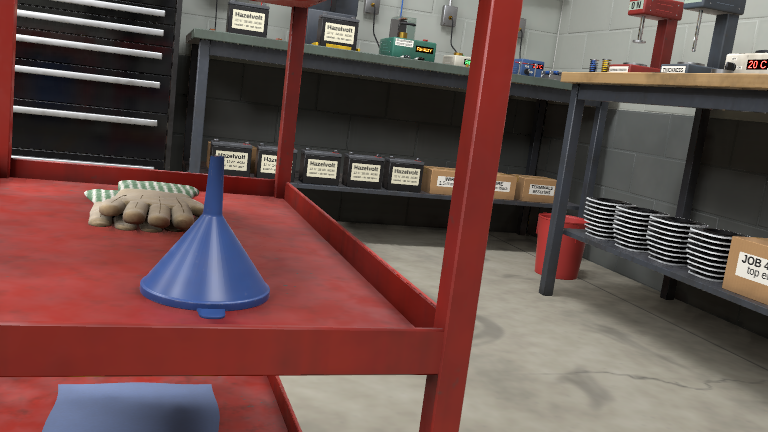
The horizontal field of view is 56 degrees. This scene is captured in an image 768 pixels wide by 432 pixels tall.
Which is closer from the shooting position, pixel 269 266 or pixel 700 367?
pixel 269 266

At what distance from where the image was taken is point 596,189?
12.450 feet

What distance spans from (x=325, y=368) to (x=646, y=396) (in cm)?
169.3

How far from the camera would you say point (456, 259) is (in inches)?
20.74

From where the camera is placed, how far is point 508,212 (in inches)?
172.36

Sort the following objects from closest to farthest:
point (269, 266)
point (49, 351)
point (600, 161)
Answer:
point (49, 351)
point (269, 266)
point (600, 161)

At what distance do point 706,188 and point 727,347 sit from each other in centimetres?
79.2

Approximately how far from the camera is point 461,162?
0.527 m

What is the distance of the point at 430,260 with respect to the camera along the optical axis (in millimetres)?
3346

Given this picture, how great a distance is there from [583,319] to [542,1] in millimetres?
2228

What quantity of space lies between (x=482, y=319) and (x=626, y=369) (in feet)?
1.712

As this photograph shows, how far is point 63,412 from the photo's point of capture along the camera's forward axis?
1063 mm

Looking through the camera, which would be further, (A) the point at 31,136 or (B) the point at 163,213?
(A) the point at 31,136

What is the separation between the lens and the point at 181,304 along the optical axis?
602 mm

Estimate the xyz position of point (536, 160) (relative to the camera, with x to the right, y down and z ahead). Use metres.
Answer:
(0.906, -0.330, 4.286)

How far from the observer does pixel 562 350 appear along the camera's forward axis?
228.0 cm

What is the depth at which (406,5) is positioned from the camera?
394.1 centimetres

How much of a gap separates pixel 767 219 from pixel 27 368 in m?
2.850

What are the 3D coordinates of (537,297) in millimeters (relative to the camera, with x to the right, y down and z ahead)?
(619, 329, 2909)

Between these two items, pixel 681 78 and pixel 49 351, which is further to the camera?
pixel 681 78

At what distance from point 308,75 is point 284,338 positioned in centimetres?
347.2

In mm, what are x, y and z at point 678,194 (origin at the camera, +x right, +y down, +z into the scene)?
(1312, -96, 3214)

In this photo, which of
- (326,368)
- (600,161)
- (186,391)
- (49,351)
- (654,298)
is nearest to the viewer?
(49,351)
